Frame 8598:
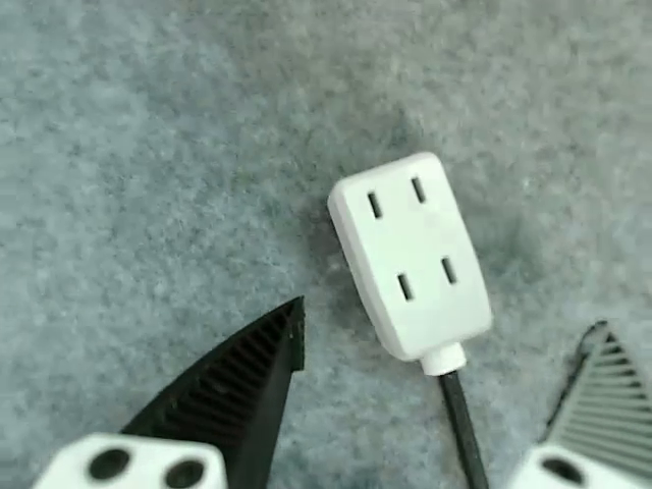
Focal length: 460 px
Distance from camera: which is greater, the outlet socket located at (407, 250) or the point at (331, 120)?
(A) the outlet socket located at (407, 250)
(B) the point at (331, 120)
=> B
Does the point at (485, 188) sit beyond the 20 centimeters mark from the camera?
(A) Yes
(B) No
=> B
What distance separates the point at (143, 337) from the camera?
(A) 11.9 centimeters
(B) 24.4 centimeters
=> A
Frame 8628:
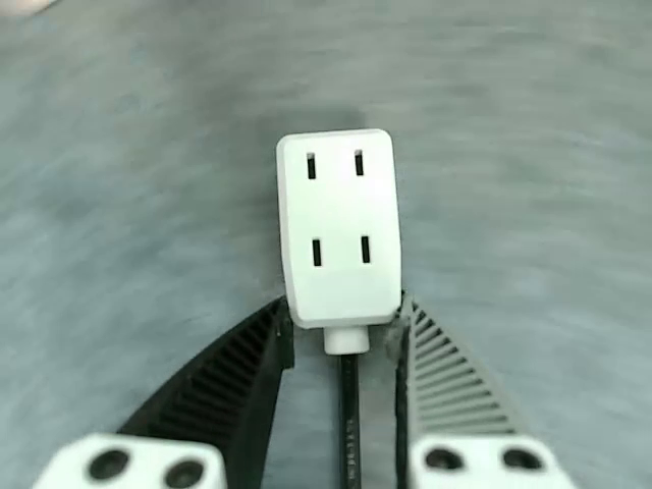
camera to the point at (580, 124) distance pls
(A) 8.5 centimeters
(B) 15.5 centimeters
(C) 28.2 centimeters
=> B
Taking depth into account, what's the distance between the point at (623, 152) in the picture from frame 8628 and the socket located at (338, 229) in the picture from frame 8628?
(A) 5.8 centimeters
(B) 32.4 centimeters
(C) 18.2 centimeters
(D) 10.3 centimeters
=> D
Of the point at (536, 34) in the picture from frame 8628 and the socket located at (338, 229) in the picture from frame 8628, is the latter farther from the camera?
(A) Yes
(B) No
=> B
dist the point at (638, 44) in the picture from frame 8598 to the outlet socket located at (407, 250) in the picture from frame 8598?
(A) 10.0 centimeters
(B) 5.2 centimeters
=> A
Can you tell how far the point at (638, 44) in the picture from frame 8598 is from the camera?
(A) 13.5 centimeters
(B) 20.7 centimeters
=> A
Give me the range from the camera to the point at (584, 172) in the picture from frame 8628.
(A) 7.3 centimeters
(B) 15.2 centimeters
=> B
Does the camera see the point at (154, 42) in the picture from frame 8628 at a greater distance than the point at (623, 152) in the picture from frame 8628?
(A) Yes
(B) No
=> A
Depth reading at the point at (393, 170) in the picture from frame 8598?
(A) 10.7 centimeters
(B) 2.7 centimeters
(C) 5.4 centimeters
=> A
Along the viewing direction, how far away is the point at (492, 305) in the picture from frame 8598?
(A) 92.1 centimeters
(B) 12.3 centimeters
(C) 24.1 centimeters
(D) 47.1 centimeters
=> B
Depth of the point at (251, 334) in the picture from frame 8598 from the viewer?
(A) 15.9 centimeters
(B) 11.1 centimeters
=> B
